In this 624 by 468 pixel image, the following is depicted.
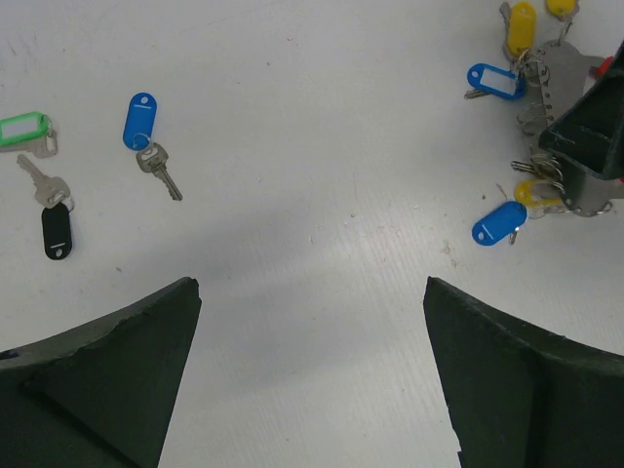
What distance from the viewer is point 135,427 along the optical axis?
0.314 feet

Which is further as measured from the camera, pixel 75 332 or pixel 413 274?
pixel 413 274

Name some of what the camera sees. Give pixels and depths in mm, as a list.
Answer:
- black-capped key (56, 230): 301 mm
- blue-capped key (143, 133): 311 mm
- blue tag (499, 223): 309 mm
- green tag (24, 130): 307 mm

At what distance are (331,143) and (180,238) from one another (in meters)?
0.145

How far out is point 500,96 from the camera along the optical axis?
1.045 feet

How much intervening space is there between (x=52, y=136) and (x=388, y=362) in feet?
1.084

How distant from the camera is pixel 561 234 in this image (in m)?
0.315

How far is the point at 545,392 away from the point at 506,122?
304mm

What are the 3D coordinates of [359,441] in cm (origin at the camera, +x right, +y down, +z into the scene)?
(3.8, 16.3, 30.4)

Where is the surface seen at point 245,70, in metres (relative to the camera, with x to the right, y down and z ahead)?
(-0.056, -0.139, 0.318)

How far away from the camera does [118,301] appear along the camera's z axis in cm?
30.6

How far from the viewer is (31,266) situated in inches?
12.07

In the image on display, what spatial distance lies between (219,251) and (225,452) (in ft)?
0.528

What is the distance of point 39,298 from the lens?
0.306m

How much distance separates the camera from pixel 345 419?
1.000 feet

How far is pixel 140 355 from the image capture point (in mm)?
98

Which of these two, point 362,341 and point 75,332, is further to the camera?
point 362,341
